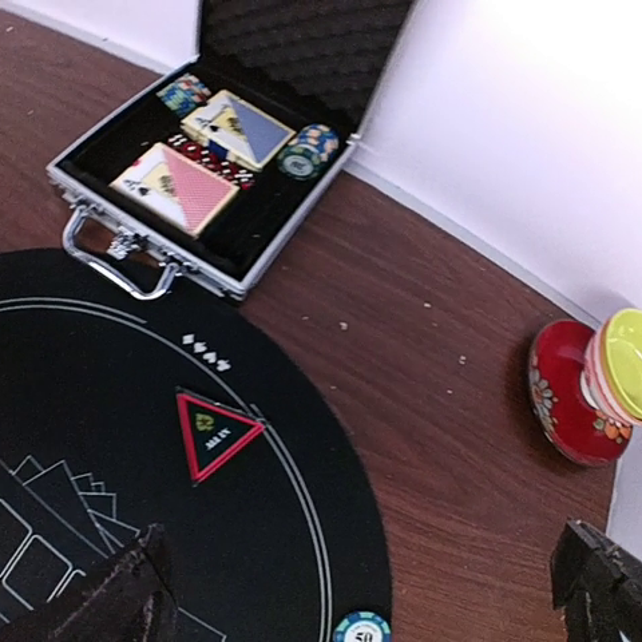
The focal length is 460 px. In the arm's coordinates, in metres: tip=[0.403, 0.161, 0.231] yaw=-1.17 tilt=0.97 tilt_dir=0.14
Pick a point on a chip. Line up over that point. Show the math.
Chip: pixel (361, 625)
Going straight down, the gripper lands at: (253, 550)
Offset right in the image ≈ 0.074 m
Offset up in the image ≈ -0.052 m
Image right, in the arm's axes = (cos(yaw), sin(yaw)) = (cos(-1.17), sin(-1.17)) = (0.390, -0.921)
Image up, in the arm's axes = (-sin(yaw), cos(yaw)) = (0.921, 0.390)
Move = offset right · image right + offset up · image up = 0.074 · (0.390, -0.921) + (-0.052) · (0.921, 0.390) = (-0.019, -0.088) m
Goal = tip + move = (0.403, 0.161) + (-0.019, -0.088) = (0.384, 0.073) m
Distance to move = √((-0.019)² + (-0.088)²) = 0.090 m
Lined up before moving (within 0.02 m)? 0.090 ≥ 0.02, so no
